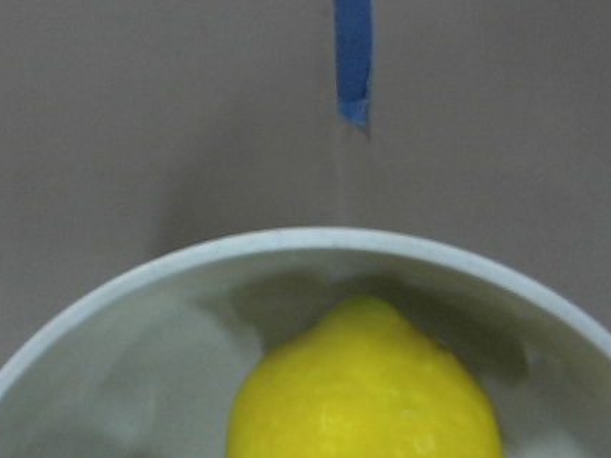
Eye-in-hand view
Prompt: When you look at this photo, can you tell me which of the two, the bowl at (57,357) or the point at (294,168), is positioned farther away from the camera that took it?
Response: The point at (294,168)

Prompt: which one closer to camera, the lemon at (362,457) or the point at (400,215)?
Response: The lemon at (362,457)

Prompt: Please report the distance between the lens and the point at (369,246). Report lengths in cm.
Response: Roughly 12.8 cm

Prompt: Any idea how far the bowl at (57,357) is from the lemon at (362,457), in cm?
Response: Roughly 6.2 cm

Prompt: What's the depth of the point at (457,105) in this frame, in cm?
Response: Roughly 18.0 cm

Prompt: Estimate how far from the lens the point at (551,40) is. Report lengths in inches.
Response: Roughly 7.0 in

